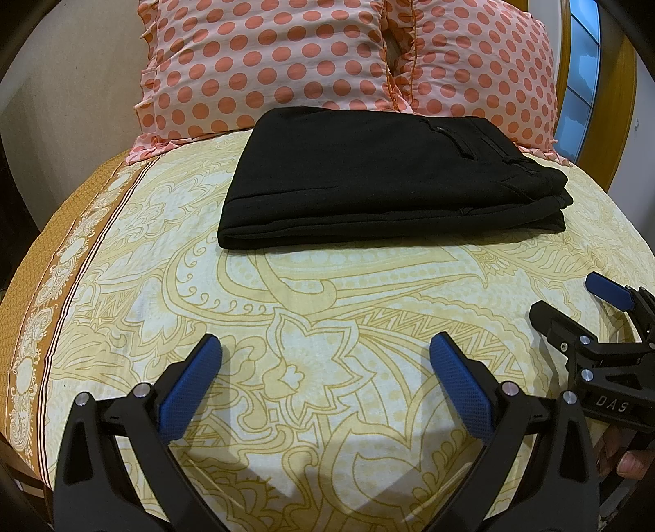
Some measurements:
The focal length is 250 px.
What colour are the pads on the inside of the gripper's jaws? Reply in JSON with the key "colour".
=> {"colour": "blue"}
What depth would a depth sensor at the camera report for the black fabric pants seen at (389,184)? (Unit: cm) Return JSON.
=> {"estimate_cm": 15.6}
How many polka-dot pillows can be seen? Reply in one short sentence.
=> There are two polka-dot pillows.
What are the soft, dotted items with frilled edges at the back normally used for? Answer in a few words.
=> Resting the head on
